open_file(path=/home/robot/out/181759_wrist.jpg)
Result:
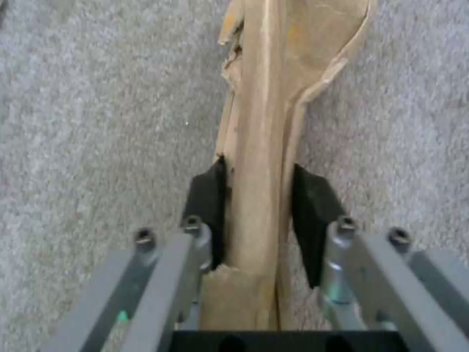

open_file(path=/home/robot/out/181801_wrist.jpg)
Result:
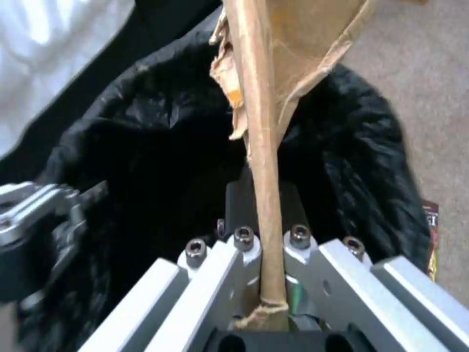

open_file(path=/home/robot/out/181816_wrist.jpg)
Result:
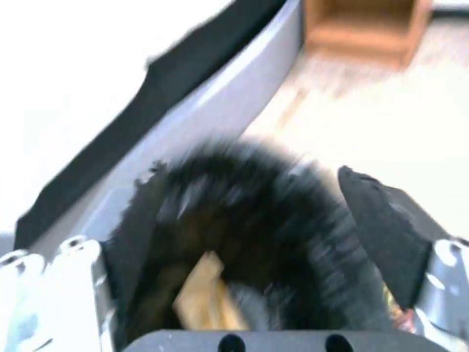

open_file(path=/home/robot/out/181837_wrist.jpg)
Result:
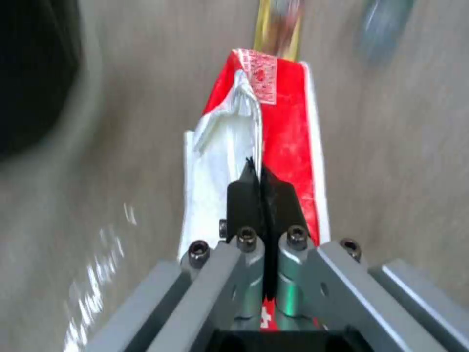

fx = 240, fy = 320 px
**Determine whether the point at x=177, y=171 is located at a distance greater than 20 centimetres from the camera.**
Yes

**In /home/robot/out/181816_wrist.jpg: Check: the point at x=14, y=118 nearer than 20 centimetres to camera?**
No

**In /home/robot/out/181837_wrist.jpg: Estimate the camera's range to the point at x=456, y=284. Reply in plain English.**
That's 26.7 centimetres.

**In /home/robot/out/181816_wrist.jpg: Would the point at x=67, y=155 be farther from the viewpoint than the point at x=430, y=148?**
No

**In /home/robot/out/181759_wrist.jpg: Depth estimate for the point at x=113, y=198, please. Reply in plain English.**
It's about 14.3 centimetres away.

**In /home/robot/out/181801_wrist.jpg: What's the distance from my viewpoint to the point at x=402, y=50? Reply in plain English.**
69.3 centimetres from the camera.

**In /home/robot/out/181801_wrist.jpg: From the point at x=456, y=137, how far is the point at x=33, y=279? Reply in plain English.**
About 72.8 centimetres apart.

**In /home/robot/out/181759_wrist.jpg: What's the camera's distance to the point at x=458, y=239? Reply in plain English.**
Depth: 14.4 centimetres.

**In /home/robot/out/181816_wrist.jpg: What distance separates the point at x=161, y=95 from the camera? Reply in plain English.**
It's 64.7 centimetres away.

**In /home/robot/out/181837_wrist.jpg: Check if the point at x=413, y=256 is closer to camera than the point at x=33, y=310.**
Yes

